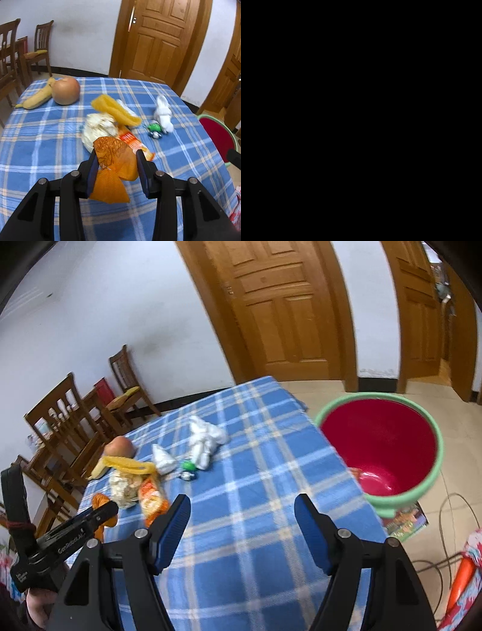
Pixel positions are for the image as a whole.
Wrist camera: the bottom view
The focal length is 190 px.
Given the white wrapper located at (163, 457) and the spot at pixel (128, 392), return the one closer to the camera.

white wrapper located at (163, 457)

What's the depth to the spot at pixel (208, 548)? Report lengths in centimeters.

18.6

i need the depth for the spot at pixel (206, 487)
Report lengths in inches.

10.0

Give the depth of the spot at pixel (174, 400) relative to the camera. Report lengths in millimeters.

1829

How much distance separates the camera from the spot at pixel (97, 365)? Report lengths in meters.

1.658

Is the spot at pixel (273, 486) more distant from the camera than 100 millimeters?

yes

